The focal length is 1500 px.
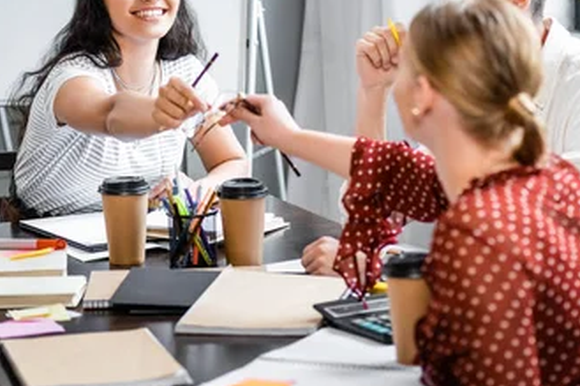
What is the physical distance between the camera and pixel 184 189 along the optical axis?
246 cm

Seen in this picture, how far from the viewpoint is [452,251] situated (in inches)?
56.1

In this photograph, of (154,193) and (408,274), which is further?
(154,193)

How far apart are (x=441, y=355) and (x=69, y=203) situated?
1505 mm

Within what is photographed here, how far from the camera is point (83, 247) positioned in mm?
2435

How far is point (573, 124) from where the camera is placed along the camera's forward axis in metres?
2.21

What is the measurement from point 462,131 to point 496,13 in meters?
0.13

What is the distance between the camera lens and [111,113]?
2.73 meters

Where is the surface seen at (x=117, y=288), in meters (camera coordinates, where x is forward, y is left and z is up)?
(2.11, 0.24, -0.13)

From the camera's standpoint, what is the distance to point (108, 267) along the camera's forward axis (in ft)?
7.62

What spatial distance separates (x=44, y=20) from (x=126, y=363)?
7.38 ft

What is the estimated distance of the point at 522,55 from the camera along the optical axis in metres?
1.50

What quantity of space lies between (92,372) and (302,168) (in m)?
2.76

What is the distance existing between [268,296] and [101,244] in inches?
19.9

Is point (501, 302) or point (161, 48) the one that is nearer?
point (501, 302)

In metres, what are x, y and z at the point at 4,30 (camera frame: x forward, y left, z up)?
(3.85, 0.72, 0.41)

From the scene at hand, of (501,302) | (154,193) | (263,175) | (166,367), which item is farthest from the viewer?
(263,175)

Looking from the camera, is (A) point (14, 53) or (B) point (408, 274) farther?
(A) point (14, 53)

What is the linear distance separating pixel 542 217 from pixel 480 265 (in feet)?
0.35

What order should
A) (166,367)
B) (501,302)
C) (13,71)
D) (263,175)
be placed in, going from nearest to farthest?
1. (501,302)
2. (166,367)
3. (13,71)
4. (263,175)

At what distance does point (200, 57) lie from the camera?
10.6 feet

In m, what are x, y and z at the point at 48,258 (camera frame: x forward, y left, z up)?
(2.34, 0.37, -0.10)

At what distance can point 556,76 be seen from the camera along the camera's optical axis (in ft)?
7.47
